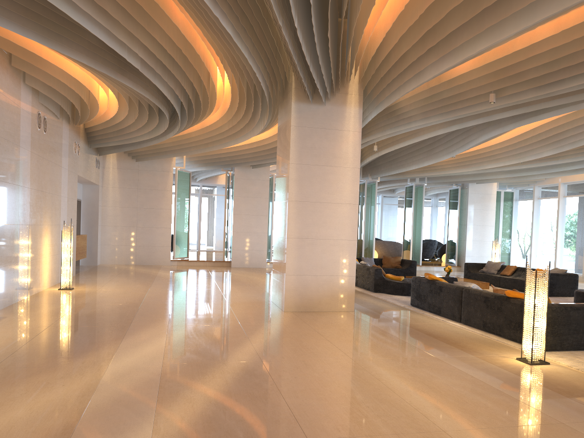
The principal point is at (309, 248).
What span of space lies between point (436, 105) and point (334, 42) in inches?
95.8

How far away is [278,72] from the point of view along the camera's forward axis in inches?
317

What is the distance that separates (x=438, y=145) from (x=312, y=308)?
716 centimetres

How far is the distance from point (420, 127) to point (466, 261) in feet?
36.9

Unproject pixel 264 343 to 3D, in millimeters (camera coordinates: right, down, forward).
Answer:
(-549, 1152, 6142)

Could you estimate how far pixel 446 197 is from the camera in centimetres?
2653

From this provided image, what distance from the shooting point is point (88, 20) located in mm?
5565

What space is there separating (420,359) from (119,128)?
33.4 ft

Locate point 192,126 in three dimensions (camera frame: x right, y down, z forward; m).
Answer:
(-2.87, -2.99, 12.42)

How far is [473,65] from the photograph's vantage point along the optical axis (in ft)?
25.0

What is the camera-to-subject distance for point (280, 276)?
29.4 feet

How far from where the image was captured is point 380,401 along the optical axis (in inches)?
164

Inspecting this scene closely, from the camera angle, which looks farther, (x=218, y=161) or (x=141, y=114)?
(x=218, y=161)

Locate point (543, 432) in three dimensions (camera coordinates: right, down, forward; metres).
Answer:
(1.68, 1.32, 3.62)

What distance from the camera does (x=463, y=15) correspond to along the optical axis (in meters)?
5.41

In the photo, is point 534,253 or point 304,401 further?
point 534,253

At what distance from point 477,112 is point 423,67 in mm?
2405

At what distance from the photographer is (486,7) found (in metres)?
5.33

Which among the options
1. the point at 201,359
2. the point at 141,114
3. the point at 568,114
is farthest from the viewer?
the point at 141,114

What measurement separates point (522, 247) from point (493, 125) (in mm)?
11870

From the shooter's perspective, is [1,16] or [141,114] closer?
[1,16]

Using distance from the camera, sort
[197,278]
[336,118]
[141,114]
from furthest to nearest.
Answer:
[197,278], [141,114], [336,118]

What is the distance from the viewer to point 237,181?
17761 millimetres
